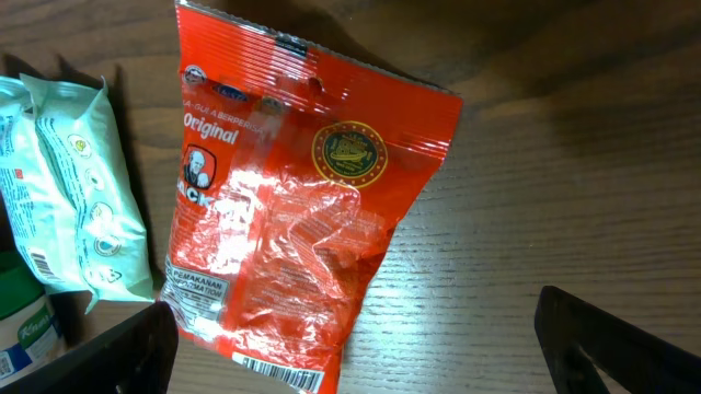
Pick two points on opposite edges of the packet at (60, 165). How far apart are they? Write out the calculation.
True span ≈ 12.3 cm
Edge pixels: (37, 79), (97, 300)
Span in the image = √((97 − 37)² + (300 − 79)²) = 229 px
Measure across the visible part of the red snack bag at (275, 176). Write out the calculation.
True span ≈ 13.9 cm
Edge pixels: (214, 349), (322, 48)
Span in the image = √((322 − 214)² + (349 − 48)²) = 320 px
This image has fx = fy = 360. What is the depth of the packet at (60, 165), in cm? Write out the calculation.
Depth = focal length × true span / span in the image = 360 × 12.3 / 229 = 19.3 cm
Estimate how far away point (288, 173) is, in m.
0.13
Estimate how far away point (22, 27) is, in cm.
18.4
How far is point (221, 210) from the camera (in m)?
0.14
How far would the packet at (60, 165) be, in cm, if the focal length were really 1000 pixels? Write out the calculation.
Depth = focal length × true span / span in the image = 1000 × 12.3 / 229 = 53.7 cm
